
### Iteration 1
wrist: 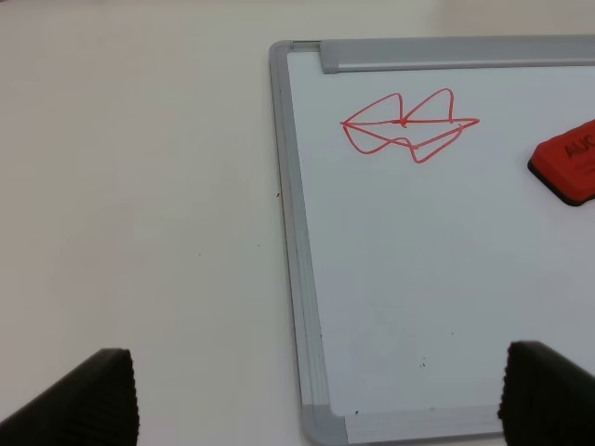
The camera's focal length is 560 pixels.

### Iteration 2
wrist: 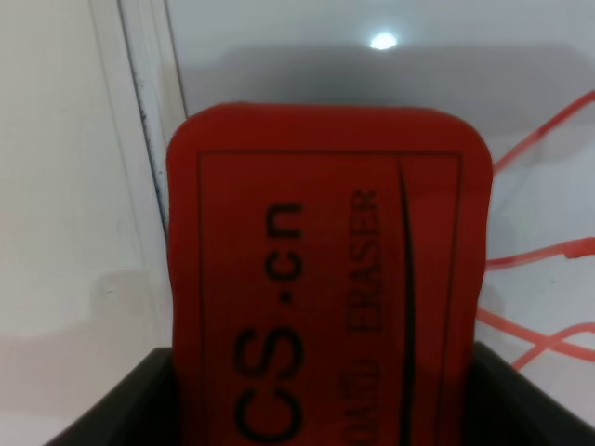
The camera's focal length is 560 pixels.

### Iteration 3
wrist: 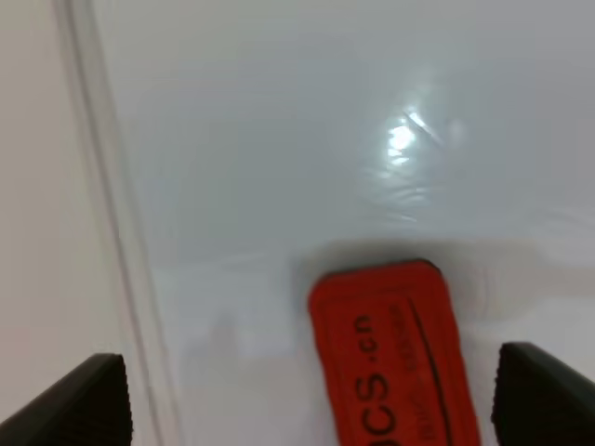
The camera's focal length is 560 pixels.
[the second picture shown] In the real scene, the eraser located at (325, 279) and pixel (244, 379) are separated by 21 mm, point to point.
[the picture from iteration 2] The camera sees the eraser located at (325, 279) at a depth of 91 mm.
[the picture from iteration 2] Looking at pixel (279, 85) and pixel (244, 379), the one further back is pixel (279, 85).
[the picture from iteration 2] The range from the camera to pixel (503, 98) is 121 mm.
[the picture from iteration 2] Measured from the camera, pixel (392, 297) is 92 mm away.
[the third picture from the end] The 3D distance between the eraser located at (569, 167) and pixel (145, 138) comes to 361 mm.
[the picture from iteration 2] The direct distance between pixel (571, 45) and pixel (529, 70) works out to 10 mm.
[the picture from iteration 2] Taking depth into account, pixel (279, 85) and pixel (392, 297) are 56 mm apart.
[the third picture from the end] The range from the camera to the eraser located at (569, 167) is 474 mm.
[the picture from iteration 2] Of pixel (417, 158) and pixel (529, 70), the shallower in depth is pixel (417, 158).
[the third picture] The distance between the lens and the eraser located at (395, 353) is 216 mm.
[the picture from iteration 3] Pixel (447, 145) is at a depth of 218 mm.
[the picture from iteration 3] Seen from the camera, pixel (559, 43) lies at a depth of 210 mm.
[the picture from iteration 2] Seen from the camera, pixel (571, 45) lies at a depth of 118 mm.
